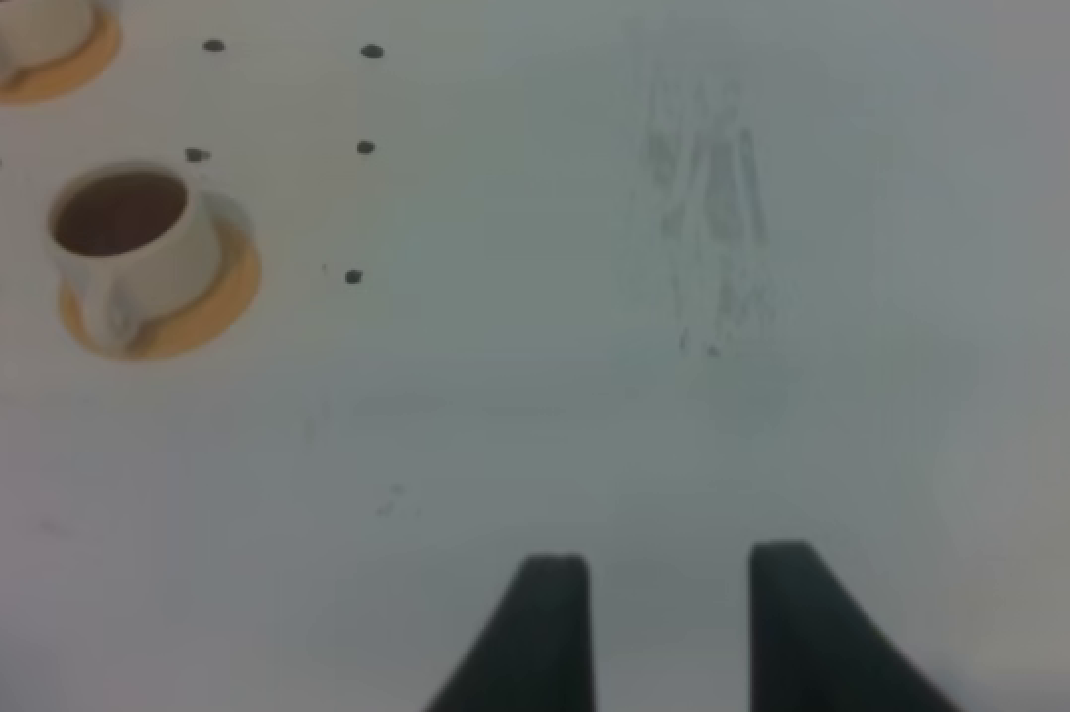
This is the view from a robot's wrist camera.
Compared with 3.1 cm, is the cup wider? yep
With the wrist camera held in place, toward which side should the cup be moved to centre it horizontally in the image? right
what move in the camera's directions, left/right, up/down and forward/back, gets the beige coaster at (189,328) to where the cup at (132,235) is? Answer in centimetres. left by 2.1 cm / up by 3.4 cm / forward by 0.1 cm
